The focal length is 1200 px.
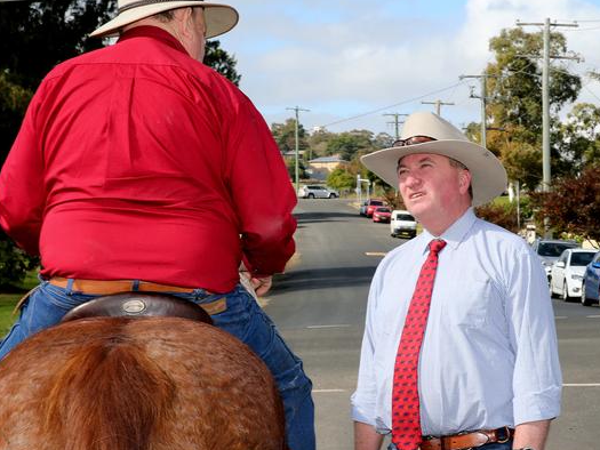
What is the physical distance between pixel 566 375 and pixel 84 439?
13736mm

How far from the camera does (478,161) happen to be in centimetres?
469

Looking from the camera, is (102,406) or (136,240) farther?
(136,240)

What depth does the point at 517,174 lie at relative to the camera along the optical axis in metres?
73.2

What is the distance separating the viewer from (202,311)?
11.6 ft

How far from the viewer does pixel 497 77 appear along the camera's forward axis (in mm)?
78001

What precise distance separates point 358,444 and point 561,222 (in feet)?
144

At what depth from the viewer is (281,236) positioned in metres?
3.92

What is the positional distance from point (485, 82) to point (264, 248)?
7211cm

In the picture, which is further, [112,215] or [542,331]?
[542,331]

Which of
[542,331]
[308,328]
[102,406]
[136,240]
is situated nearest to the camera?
[102,406]

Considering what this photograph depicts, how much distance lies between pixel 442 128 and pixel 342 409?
332 inches

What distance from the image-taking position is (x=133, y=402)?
113 inches

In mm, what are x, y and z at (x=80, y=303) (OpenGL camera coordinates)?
(-651, -232, -3557)

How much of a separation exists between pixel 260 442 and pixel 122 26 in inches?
64.1

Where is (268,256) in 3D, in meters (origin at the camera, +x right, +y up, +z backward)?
(-0.11, -0.11, -4.03)

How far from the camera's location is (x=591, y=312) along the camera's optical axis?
2960 centimetres

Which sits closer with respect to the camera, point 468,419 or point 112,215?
point 112,215

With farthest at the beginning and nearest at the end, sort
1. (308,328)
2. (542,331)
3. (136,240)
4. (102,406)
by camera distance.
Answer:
(308,328) → (542,331) → (136,240) → (102,406)

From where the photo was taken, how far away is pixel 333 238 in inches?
3115

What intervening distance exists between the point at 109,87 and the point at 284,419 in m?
1.14

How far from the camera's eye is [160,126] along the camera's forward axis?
360 cm

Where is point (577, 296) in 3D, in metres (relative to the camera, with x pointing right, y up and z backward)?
(8.00, -2.06, -34.44)
